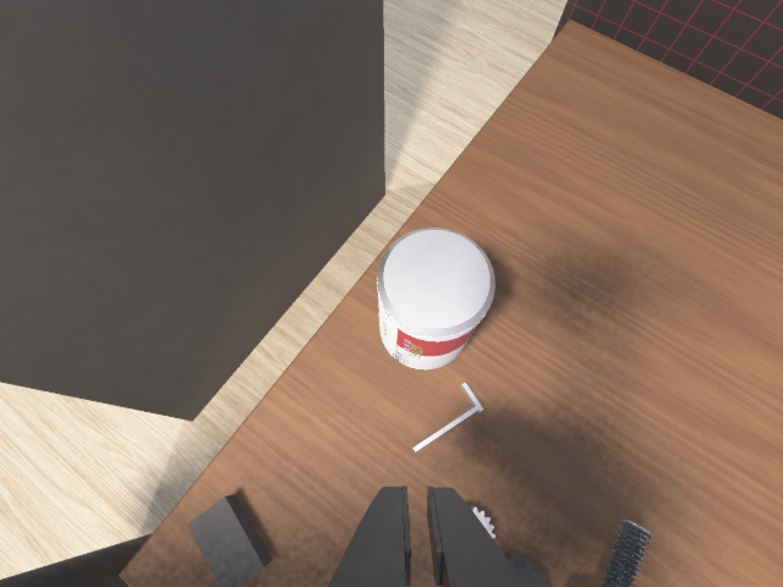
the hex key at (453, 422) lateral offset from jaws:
37 mm right
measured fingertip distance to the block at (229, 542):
196 mm
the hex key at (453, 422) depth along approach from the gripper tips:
168 mm
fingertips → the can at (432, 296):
126 mm
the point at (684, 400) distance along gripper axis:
184 mm
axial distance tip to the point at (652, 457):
163 mm
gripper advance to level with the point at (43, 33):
198 mm
